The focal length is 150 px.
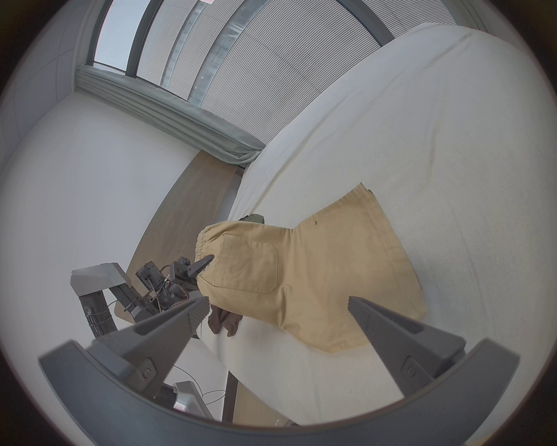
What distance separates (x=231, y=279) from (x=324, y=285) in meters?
0.178

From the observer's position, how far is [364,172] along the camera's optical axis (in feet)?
0.938

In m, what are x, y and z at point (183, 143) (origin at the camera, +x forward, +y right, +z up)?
(1.165, -0.882, 0.748)

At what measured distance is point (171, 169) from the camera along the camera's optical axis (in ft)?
3.336

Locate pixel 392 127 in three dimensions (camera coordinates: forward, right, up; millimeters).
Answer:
(258, 267, 224)

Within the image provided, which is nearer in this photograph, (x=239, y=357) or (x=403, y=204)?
(x=403, y=204)

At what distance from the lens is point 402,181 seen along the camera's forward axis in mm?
209

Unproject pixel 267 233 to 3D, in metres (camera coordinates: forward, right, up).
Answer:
(0.356, -0.024, -0.023)

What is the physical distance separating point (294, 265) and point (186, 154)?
1.382 meters

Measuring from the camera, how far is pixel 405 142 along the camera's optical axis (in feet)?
0.726

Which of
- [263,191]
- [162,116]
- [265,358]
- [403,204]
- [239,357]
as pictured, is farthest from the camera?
[162,116]

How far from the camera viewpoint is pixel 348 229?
0.264m

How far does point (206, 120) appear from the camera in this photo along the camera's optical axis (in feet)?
3.328

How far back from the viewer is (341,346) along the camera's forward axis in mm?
171

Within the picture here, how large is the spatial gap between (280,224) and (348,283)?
0.945ft

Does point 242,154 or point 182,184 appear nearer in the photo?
point 182,184

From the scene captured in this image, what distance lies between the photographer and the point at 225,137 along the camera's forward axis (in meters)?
1.140

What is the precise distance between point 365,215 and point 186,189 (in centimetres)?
118.5

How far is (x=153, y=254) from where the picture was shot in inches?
29.47

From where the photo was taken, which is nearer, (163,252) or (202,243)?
(202,243)

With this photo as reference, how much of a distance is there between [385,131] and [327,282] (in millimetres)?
362

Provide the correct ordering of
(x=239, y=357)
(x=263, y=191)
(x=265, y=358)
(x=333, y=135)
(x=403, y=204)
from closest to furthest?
(x=403, y=204), (x=265, y=358), (x=239, y=357), (x=333, y=135), (x=263, y=191)

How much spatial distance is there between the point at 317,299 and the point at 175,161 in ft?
4.615
